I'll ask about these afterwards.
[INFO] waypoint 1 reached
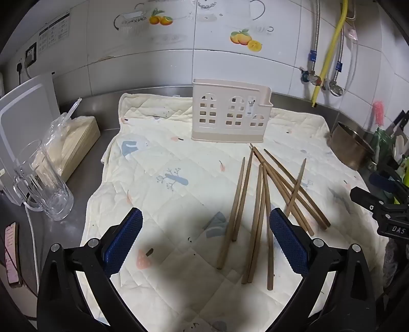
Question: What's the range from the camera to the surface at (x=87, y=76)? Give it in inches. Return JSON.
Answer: {"value_in": 12.9}

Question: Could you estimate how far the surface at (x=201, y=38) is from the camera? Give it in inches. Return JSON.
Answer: {"value_in": 12.9}

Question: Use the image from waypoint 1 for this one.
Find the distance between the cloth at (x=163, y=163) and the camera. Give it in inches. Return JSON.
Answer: {"value_in": 12.2}

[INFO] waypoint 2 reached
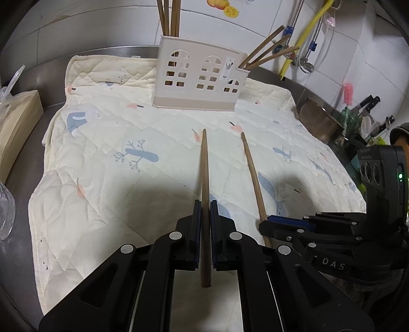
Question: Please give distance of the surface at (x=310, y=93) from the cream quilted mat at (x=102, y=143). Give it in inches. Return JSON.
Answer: {"value_in": 30.0}

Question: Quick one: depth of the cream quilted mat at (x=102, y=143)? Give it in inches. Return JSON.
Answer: {"value_in": 7.3}

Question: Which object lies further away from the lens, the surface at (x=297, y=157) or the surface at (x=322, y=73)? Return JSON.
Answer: {"value": "surface at (x=322, y=73)"}

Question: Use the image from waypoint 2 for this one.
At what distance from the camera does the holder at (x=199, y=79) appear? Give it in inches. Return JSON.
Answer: {"value_in": 10.5}

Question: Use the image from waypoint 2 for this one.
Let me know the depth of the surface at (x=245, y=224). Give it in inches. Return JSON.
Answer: {"value_in": 6.5}

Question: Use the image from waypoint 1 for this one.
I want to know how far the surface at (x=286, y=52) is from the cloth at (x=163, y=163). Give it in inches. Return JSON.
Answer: {"value_in": 19.6}

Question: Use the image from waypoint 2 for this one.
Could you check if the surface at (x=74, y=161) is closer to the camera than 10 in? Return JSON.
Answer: {"value": true}

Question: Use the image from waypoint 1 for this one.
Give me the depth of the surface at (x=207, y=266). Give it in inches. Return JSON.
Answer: {"value_in": 6.7}

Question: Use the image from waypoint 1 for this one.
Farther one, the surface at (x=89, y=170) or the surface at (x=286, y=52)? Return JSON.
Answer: {"value": "surface at (x=286, y=52)"}

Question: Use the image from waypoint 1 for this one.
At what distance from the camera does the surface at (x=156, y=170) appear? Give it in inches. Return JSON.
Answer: {"value_in": 11.6}

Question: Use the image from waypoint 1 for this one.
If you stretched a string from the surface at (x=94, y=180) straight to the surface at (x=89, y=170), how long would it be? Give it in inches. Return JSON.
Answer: {"value_in": 1.8}

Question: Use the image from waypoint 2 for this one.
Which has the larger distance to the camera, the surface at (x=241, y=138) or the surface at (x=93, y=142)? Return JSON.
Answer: {"value": "surface at (x=241, y=138)"}

